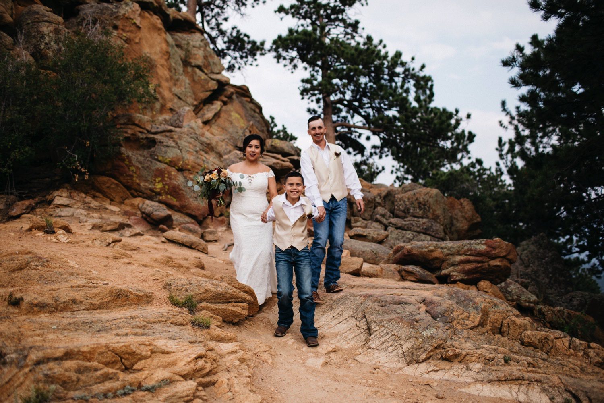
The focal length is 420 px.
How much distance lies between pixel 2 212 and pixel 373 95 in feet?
49.4

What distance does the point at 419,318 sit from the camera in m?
5.39

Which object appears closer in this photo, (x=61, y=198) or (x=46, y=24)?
(x=61, y=198)

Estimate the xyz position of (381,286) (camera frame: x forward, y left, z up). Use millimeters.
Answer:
(6848, -1302, -1381)

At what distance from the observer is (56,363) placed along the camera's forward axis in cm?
307

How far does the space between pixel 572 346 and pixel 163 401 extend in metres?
5.03

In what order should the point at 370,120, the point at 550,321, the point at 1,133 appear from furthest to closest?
1. the point at 370,120
2. the point at 1,133
3. the point at 550,321

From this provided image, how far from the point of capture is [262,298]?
6453 millimetres

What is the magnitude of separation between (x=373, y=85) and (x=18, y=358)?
1866cm

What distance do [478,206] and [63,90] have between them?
49.4ft

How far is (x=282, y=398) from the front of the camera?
390cm

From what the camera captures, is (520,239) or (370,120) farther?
(370,120)

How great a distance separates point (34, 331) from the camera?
11.5 feet

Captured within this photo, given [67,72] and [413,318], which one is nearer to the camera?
[413,318]

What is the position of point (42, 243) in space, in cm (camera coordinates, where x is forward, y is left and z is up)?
(666, 411, -67)

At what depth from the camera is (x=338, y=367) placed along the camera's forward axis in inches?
190

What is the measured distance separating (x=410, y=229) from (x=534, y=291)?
4117 millimetres

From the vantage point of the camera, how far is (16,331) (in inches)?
135

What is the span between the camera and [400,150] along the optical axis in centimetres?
1995

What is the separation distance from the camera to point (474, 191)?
1766cm

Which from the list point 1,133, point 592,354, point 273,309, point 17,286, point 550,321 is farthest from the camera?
point 1,133

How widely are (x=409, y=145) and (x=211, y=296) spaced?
15900mm

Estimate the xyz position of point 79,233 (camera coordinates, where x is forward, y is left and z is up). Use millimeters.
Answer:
(7980, 4231, -615)
